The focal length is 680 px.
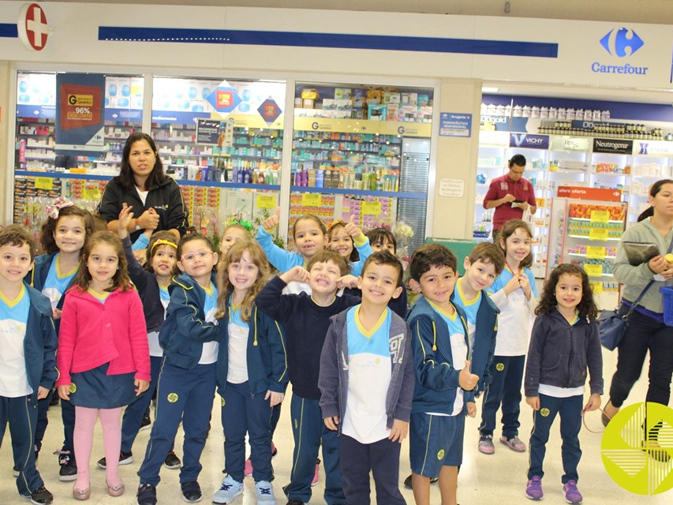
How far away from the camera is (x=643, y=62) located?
22.3ft

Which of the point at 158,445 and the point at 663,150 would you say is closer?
the point at 158,445

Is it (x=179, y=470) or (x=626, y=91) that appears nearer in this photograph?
(x=179, y=470)

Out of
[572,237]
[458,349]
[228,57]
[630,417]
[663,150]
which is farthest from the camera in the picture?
[663,150]

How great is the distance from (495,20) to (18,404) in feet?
18.7

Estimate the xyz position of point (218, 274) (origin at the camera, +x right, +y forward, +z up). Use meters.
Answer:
(-0.54, 3.15, -0.10)

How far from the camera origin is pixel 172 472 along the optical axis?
135 inches

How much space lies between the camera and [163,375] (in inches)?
121

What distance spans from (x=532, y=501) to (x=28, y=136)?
652 cm

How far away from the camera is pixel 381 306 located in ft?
8.69

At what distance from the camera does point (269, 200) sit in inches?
292

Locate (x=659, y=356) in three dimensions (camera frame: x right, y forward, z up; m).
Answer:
(1.86, 3.94, -0.60)

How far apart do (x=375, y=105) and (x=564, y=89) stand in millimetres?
1989

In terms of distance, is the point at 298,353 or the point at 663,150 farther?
the point at 663,150

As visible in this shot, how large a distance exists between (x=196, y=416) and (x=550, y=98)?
1076 cm

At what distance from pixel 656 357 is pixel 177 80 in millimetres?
5512

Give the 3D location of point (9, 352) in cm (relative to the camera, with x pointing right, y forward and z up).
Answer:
(-136, 284, -41)

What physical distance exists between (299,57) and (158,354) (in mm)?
4308

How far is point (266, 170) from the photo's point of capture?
742cm

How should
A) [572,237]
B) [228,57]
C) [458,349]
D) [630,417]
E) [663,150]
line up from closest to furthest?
[458,349], [630,417], [228,57], [572,237], [663,150]

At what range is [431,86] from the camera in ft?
23.3

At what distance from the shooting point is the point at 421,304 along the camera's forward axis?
2.72 meters

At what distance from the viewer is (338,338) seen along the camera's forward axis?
262 centimetres
